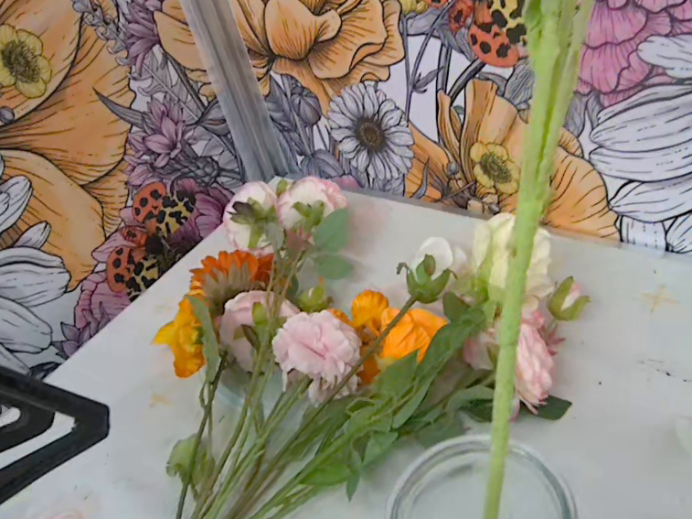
1. is the pink flower at (315, 340) thinner than 12 centimetres across
yes
